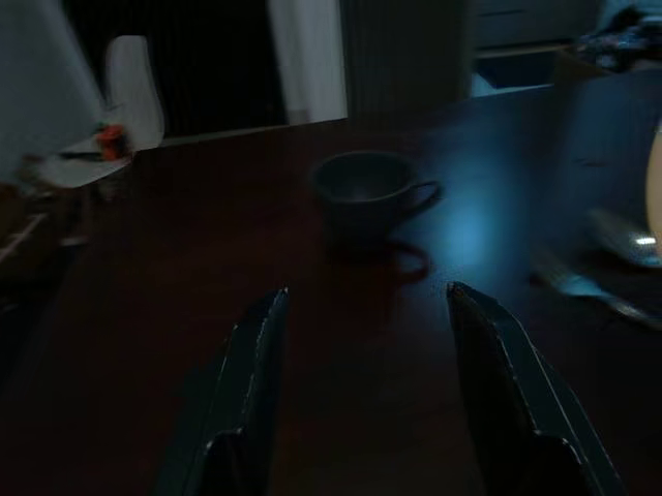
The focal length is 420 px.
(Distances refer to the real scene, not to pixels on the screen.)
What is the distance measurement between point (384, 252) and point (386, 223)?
37 mm

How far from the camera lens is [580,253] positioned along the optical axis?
34.9 cm

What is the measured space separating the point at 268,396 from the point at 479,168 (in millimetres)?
455

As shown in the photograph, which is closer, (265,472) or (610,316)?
(265,472)

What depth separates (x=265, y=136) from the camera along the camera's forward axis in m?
0.652

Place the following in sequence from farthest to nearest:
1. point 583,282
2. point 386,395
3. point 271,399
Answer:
point 583,282, point 386,395, point 271,399

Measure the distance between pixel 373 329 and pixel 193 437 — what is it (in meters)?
0.250

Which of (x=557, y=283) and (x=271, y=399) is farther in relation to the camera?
(x=557, y=283)

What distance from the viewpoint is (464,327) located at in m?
0.097

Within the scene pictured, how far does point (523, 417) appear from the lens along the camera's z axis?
6.8 centimetres

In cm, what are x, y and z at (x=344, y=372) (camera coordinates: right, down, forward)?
(0.6, 8.1, 27.5)

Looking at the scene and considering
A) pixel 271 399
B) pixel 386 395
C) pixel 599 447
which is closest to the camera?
pixel 599 447

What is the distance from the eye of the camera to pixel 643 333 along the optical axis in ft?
0.916

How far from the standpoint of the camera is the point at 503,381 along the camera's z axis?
7.5 centimetres

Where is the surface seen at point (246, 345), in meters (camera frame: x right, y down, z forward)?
(-0.017, 0.018, 0.080)

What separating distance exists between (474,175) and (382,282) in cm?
20.3

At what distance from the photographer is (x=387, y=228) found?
355 mm

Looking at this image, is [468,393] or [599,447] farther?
[468,393]

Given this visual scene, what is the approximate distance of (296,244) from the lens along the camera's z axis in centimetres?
40.1

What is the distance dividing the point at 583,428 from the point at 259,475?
5.3cm

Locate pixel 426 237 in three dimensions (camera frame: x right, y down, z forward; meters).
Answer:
(0.084, -0.011, 0.388)

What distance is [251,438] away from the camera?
68mm

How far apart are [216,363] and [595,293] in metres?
0.317
